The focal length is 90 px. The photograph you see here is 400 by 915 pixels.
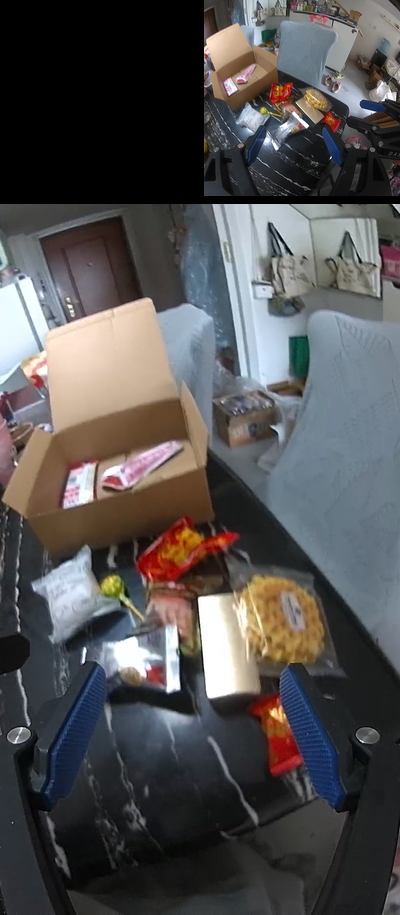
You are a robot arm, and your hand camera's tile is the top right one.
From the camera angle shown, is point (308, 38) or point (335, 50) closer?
point (308, 38)

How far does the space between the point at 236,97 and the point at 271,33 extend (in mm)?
2093

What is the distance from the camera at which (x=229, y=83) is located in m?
0.351

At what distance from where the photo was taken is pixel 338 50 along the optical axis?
1.317 meters

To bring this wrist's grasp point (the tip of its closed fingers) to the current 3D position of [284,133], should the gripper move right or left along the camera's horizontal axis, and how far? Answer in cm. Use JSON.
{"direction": "left", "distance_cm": 3.5}

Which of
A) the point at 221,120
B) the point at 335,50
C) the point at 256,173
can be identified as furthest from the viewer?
the point at 335,50

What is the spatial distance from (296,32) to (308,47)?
15.5 cm

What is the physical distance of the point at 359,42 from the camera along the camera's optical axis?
1.675 metres

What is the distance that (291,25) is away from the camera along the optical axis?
0.546 m

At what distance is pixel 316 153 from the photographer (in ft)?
0.848

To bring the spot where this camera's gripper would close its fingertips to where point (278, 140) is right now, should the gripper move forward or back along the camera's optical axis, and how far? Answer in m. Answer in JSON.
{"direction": "forward", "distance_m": 0.116}

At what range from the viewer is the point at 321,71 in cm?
66.6

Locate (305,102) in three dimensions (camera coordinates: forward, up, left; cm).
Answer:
(31.4, -1.7, -1.1)

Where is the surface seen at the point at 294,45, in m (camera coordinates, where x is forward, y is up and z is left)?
(0.623, 0.400, 0.046)

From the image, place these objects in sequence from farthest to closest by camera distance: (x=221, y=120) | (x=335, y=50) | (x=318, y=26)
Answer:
(x=335, y=50)
(x=318, y=26)
(x=221, y=120)

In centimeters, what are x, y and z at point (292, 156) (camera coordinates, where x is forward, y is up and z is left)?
(24.4, -18.1, 2.6)

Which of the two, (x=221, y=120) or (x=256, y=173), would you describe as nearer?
(x=256, y=173)

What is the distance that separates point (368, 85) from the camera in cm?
154.3

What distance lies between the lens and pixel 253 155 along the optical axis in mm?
66

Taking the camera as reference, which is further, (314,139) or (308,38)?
(308,38)

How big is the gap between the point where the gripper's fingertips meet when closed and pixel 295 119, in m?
0.145

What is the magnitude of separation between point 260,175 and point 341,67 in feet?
5.865

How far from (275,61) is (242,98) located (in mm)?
186

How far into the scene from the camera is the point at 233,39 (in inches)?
12.78

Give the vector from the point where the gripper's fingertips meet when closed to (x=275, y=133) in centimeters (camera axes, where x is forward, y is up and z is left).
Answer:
(12.1, -6.5, 6.6)

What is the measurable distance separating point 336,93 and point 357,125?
1363 millimetres

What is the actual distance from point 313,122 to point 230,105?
29.1cm
